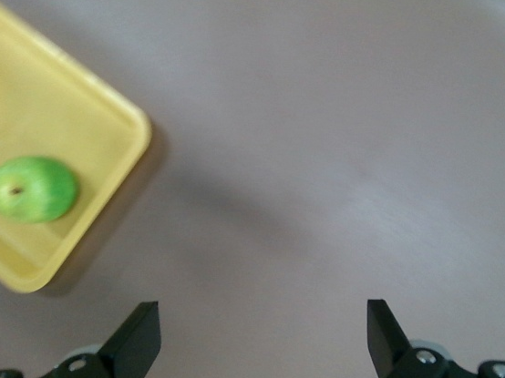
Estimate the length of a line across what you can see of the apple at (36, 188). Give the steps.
Real size ≈ 7.4 cm
Endpoints: (36, 157), (36, 222)
Apparent size = 222 - 157 = 65 px
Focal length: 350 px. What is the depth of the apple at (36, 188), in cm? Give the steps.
Distance = focal length × real size / apparent size = 350 × 7.4 / 65 = 39.8 cm
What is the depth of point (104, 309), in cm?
44.1
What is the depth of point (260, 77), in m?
0.44
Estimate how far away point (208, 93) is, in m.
0.44
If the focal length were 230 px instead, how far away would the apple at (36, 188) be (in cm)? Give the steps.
Distance = focal length × real size / apparent size = 230 × 7.4 / 65 = 26.2 cm
